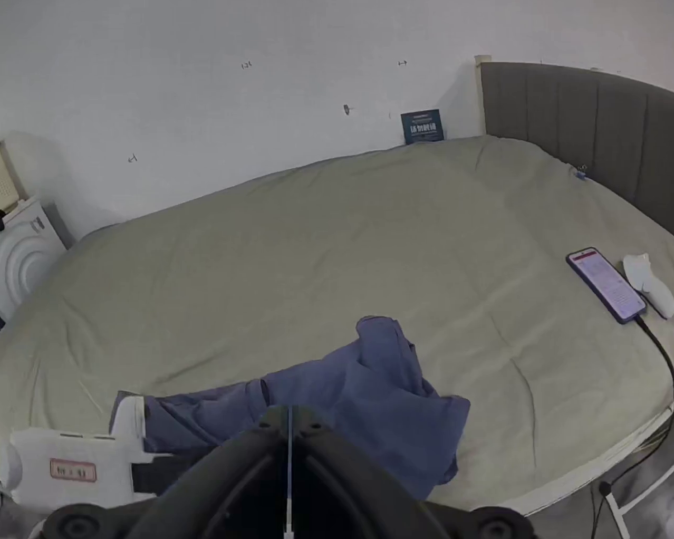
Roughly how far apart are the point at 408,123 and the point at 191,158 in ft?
3.12

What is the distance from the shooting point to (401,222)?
24.84 inches

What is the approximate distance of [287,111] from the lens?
43.28 inches

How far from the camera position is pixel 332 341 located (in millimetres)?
405

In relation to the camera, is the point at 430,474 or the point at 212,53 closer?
the point at 430,474

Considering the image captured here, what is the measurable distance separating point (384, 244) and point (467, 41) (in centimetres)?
111.7

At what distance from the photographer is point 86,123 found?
3.118 ft

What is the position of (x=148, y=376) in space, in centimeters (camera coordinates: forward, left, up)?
(39.0, 29.4, -17.1)

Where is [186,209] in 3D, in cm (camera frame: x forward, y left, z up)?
(105.4, 57.9, 24.2)

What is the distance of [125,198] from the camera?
119.5 centimetres

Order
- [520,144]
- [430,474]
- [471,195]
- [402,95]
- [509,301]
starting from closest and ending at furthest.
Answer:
[430,474]
[509,301]
[471,195]
[520,144]
[402,95]

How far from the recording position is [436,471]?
0.19m

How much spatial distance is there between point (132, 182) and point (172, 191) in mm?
219

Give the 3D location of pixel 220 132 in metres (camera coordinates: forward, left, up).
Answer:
(1.107, 0.470, 0.581)

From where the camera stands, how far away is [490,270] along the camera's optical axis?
45.9 centimetres

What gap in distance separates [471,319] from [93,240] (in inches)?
57.65

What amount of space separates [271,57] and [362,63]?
359mm

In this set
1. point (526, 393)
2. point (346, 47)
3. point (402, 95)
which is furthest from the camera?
point (402, 95)

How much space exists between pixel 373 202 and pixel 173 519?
73.5 cm

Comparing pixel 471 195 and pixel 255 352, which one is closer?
pixel 255 352

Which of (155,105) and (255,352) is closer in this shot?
(255,352)

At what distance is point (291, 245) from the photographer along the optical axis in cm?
63.6

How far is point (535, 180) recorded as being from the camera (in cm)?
64.3
